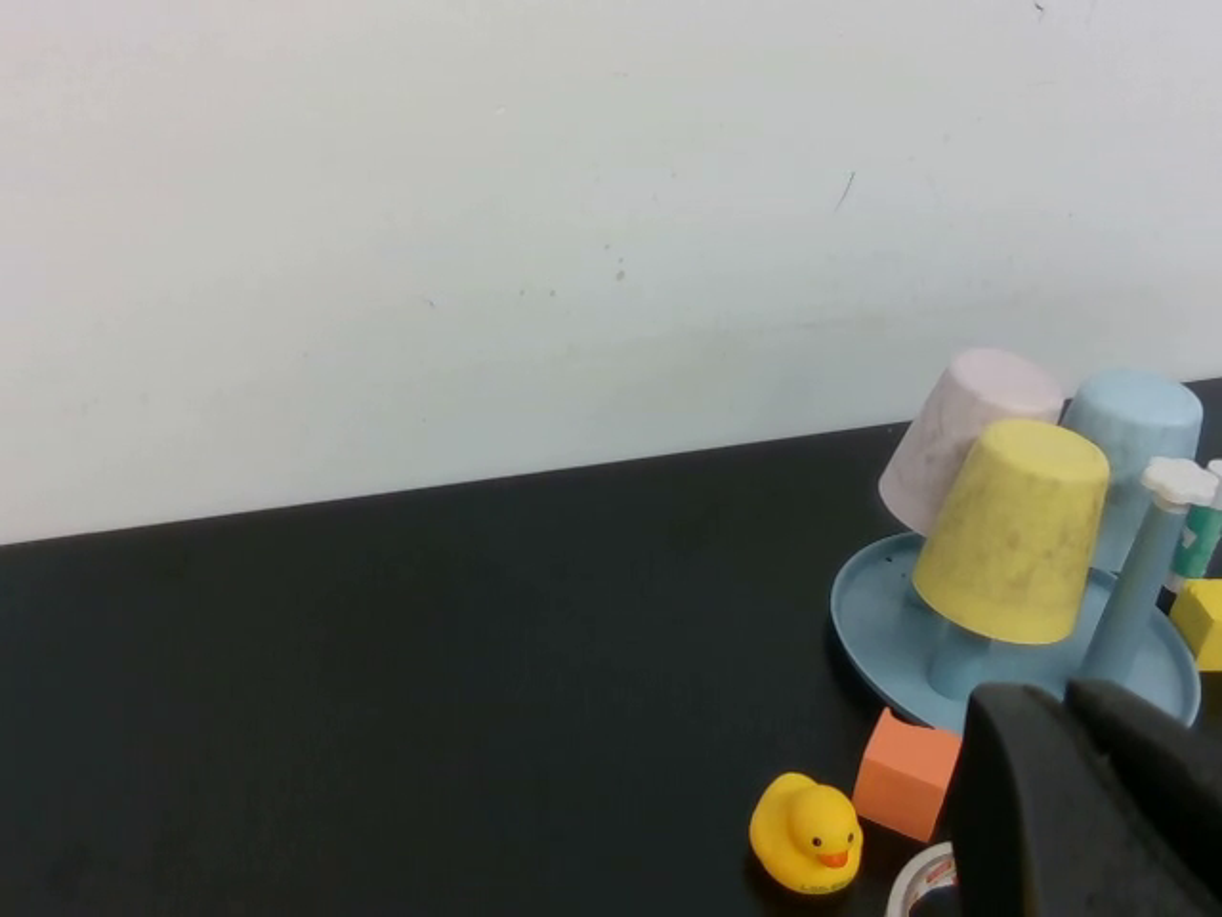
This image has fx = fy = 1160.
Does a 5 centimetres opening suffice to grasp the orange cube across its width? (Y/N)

Y

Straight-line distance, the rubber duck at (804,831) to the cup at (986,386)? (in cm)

24.0

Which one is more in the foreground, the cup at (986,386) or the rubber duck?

rubber duck

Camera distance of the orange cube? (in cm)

49.2

